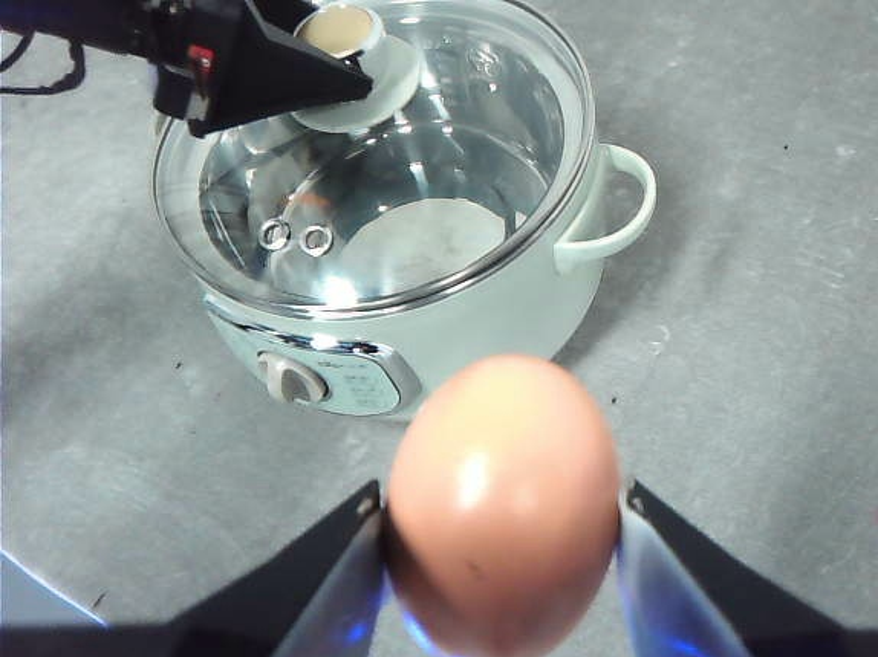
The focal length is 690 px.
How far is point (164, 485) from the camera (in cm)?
44.2
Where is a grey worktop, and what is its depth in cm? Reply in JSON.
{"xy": [797, 306], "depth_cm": 44.4}
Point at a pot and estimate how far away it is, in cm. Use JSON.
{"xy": [412, 306], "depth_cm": 31.9}
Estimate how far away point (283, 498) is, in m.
0.427
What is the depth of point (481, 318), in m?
0.342
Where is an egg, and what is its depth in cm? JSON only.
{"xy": [502, 512], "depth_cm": 10.6}
